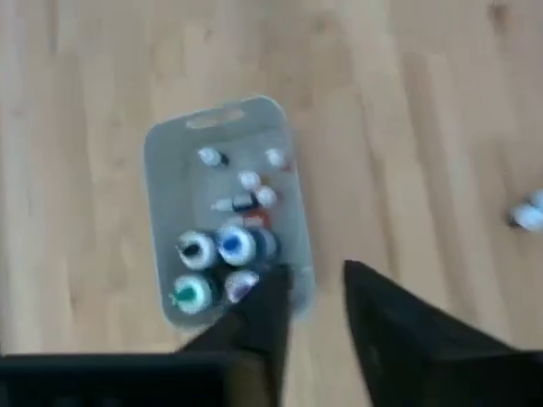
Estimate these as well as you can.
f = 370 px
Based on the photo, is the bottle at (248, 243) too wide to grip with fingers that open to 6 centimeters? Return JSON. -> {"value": false}
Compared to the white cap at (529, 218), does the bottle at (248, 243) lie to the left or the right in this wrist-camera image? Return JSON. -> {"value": "left"}
